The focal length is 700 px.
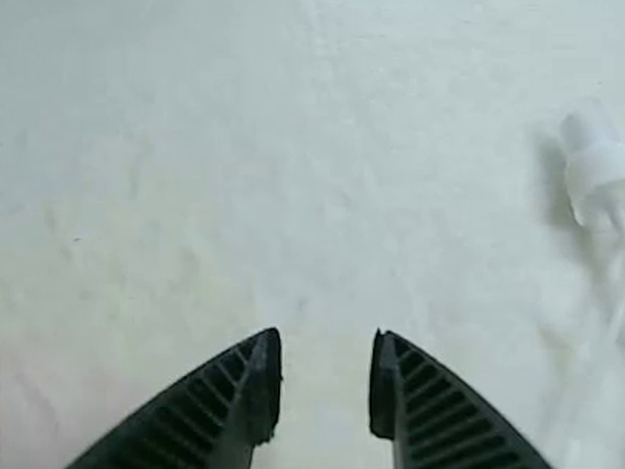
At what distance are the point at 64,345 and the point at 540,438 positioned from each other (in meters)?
0.143

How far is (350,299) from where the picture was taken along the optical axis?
21.9cm

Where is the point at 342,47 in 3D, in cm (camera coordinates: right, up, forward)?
(1.2, 7.6, 28.7)

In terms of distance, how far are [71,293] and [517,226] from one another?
0.148m

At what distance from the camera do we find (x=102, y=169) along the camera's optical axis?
255mm

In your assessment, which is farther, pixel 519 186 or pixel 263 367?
pixel 519 186

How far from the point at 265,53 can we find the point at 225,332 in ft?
0.416

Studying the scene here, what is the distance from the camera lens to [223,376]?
0.115 meters

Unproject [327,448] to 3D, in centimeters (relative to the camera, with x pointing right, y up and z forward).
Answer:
(0.4, -6.0, 19.3)

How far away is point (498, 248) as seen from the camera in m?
0.228

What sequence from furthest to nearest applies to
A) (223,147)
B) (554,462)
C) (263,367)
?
(223,147) > (554,462) > (263,367)

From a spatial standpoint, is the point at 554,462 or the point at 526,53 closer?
the point at 554,462

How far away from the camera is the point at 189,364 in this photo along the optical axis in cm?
20.9

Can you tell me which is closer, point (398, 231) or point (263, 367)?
point (263, 367)

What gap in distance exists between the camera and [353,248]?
0.230 metres

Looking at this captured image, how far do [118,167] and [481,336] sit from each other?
5.56 inches

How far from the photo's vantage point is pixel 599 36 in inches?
11.20

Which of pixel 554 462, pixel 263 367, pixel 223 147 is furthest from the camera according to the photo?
pixel 223 147

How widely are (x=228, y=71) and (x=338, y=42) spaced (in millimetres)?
47

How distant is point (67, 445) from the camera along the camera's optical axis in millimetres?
197

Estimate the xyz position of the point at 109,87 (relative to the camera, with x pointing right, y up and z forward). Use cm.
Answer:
(-8.1, 5.8, 28.0)

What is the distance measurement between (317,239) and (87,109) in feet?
0.360

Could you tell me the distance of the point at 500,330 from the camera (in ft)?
0.692
